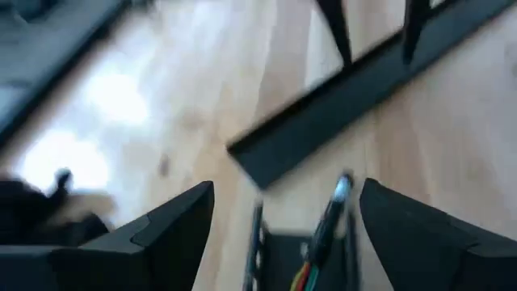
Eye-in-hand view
**How far must I push the gripper forward so the fingertips line up with the black strip @ (x=279, y=144)? In millimeters, please. A rough figure will do. Digits only.**
115

